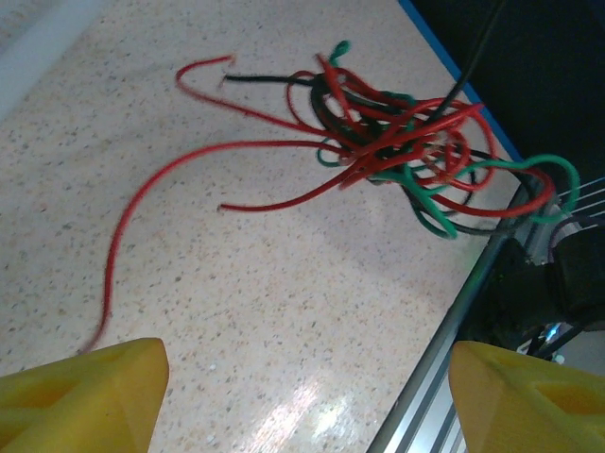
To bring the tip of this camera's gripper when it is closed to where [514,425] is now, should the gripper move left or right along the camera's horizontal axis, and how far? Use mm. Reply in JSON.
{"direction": "right", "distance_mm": 37}

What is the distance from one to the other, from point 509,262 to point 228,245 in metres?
0.363

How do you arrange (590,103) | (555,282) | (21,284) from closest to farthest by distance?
(21,284) < (555,282) < (590,103)

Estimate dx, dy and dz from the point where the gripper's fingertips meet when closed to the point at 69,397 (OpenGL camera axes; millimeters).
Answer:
(-43, 4, 28)

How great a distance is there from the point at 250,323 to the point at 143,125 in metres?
0.168

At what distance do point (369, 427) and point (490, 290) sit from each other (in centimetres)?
22.4

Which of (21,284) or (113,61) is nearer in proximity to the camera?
(21,284)

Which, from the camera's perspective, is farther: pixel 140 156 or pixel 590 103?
pixel 590 103

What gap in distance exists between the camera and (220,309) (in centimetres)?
25.6

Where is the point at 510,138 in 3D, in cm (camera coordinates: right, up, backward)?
(36.0, 15.2, -62.9)

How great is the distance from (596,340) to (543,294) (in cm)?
25.7

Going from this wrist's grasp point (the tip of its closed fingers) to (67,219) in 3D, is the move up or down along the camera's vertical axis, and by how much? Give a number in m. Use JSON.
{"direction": "up", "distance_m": 0.038}

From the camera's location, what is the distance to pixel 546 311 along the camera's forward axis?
14.45 inches

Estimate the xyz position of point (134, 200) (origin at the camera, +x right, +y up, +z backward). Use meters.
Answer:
(-0.115, 0.017, -0.251)

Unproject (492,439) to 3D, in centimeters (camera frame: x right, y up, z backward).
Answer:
(3.9, -4.3, -7.4)

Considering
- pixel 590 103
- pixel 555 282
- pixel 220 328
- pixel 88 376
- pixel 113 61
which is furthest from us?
pixel 590 103

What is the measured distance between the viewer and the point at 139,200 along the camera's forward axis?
253mm

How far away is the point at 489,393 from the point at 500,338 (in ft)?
1.174

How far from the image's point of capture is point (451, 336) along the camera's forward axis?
1.213 feet

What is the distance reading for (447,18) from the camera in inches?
23.70

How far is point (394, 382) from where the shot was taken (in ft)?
1.020

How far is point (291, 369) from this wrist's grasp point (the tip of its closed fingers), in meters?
0.189

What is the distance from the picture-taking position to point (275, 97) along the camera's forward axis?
358mm

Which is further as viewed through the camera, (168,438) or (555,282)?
(555,282)

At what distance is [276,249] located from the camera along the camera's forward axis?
0.976ft

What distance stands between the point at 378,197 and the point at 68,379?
34.2 cm

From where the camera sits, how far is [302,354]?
0.908ft
